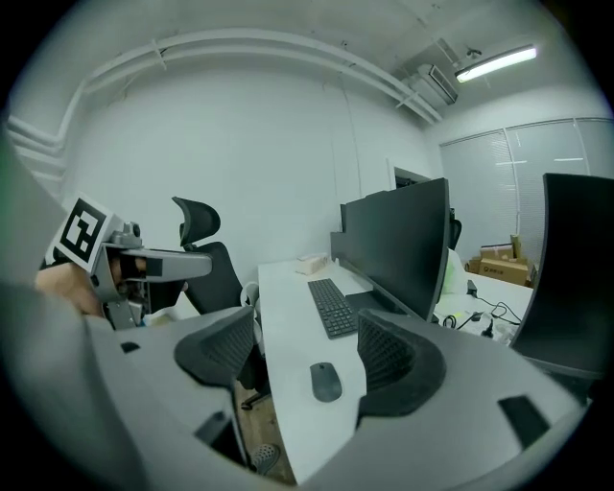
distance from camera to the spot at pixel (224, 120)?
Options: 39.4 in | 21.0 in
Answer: 39.4 in
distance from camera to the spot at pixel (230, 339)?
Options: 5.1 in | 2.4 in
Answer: 2.4 in
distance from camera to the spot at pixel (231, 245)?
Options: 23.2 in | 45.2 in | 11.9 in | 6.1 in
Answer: 45.2 in
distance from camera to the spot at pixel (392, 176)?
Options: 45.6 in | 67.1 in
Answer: 67.1 in
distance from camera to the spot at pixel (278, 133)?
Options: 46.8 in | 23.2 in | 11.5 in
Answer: 46.8 in
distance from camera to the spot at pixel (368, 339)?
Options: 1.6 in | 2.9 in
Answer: 2.9 in
